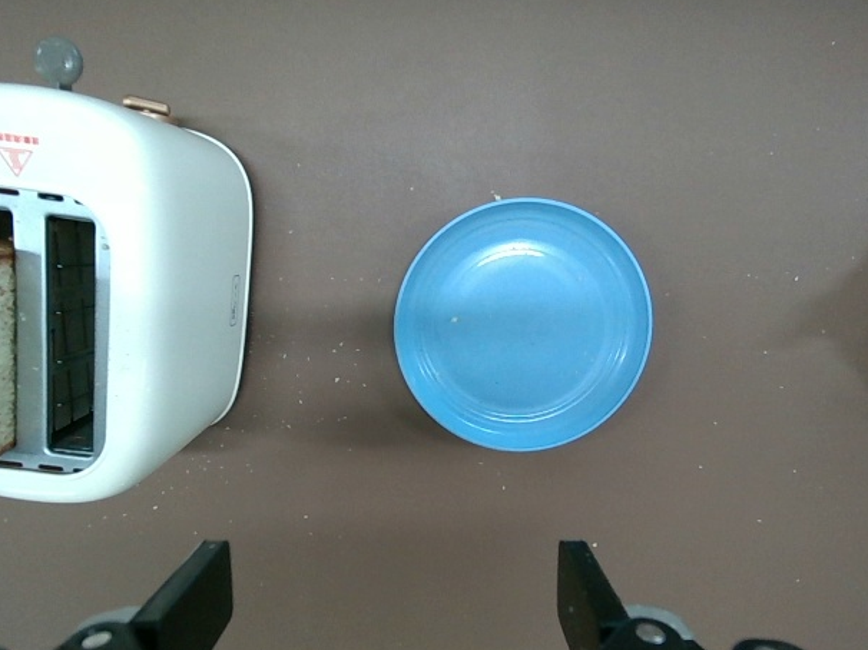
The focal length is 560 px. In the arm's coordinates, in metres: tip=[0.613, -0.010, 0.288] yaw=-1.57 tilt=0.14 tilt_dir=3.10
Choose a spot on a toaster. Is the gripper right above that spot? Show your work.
Toaster: pixel (122, 206)
Spot straight below the gripper: (420, 341)
Gap right in the picture ≈ -0.143 m
Gap up in the picture ≈ 0.105 m
Picture right, in the arm's axes = (cos(yaw), sin(yaw)) = (cos(-1.57), sin(-1.57)) = (0.001, -1.000)
Picture up, in the arm's axes = (-sin(yaw), cos(yaw)) = (1.000, 0.001)
Move = gap right × picture right + gap up × picture up = -0.143 × (0.001, -1.000) + 0.105 × (1.000, 0.001) = (0.105, 0.143) m
Target = tip + move = (0.613, -0.010) + (0.105, 0.143) = (0.718, 0.133) m
Length of the move = √(0.105² + 0.143²) = 0.177 m
Lined up (within 0.02 m)? 0.177 ≥ 0.02, so no
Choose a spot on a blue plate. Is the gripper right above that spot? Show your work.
Blue plate: pixel (523, 308)
Spot straight below the gripper: (420, 341)
Gap right in the picture ≈ 0.082 m
Gap up in the picture ≈ 0.024 m
Picture right, in the arm's axes = (cos(yaw), sin(yaw)) = (cos(-1.57), sin(-1.57)) = (0.001, -1.000)
Picture up, in the arm's axes = (-sin(yaw), cos(yaw)) = (1.000, 0.001)
Move = gap right × picture right + gap up × picture up = 0.082 × (0.001, -1.000) + 0.024 × (1.000, 0.001) = (0.024, -0.082) m
Target = tip + move = (0.613, -0.010) + (0.024, -0.082) = (0.637, -0.092) m
Length of the move = √(0.024² + (-0.082)²) = 0.085 m
Lined up (within 0.02 m)? 0.085 ≥ 0.02, so no
